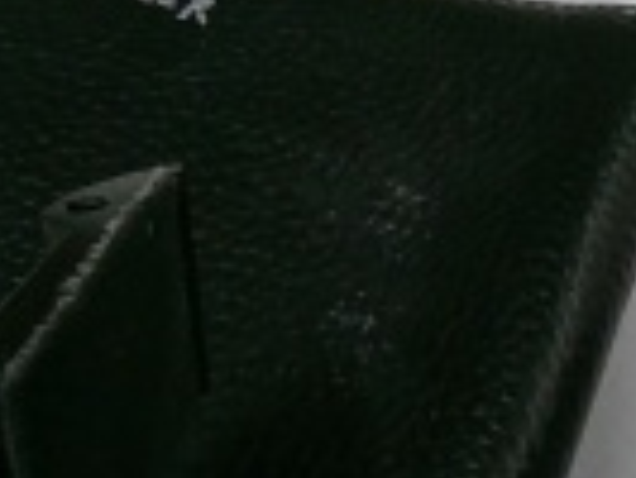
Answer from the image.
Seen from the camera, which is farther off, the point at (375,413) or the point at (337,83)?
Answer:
the point at (337,83)
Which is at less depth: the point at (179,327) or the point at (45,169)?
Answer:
the point at (179,327)
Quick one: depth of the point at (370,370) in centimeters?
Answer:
11.1 centimetres
